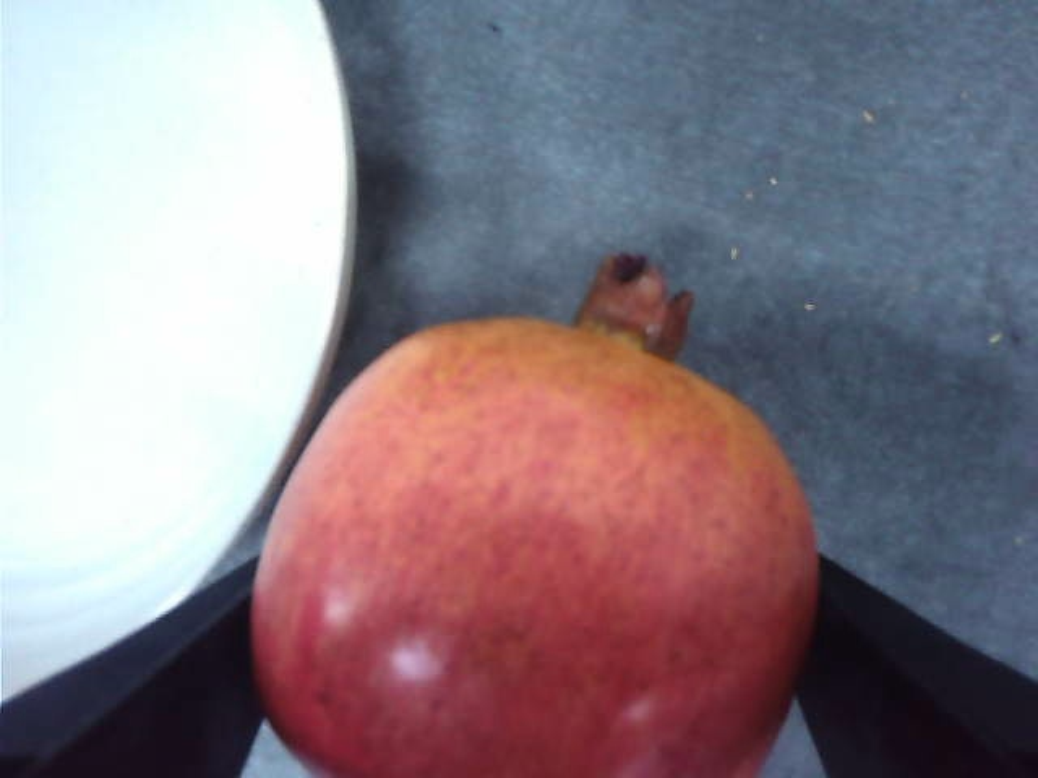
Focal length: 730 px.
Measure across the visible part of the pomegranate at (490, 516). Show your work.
Real size: about 6.4 cm
Endpoints: (274, 516), (810, 516)
Size in pixels = 810 - 274 = 536 px
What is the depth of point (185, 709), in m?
0.077
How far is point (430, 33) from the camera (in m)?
0.151
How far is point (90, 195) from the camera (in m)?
0.166
